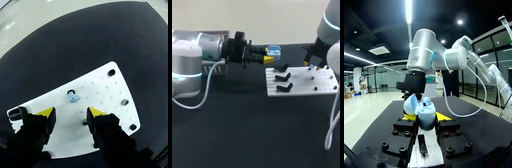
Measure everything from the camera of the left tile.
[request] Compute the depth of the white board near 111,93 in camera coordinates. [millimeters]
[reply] 155 millimeters
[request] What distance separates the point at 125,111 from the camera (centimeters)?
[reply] 15.0 centimeters
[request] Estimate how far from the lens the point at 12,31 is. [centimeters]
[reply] 19.5 centimeters
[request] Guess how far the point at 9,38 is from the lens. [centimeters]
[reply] 19.1 centimeters
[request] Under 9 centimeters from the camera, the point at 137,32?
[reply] no
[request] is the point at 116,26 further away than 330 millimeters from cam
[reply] no
